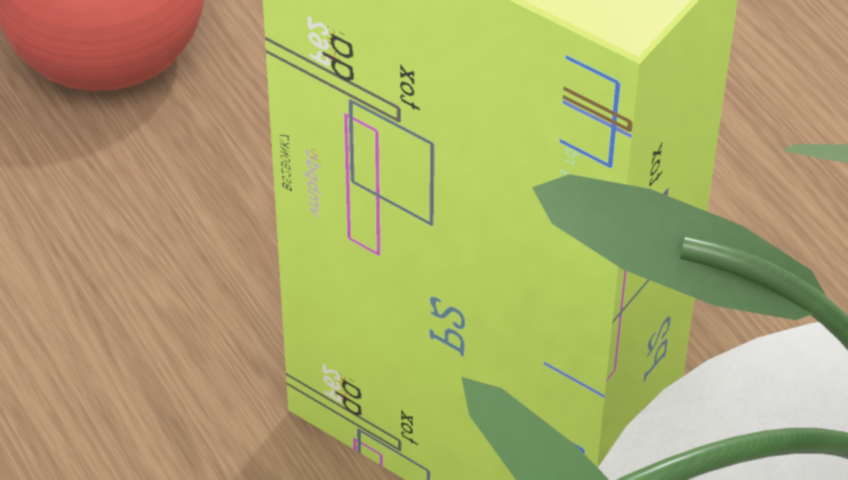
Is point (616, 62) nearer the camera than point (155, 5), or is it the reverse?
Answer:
Point (616, 62).
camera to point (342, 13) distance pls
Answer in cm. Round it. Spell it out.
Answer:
Forty-nine centimetres.
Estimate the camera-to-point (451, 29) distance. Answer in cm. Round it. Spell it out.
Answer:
Forty-seven centimetres.
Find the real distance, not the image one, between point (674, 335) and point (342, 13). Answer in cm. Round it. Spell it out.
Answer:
Eleven centimetres.
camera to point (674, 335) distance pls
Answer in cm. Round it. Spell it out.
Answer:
Fifty-four centimetres.
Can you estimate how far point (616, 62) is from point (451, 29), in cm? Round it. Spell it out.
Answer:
Four centimetres.
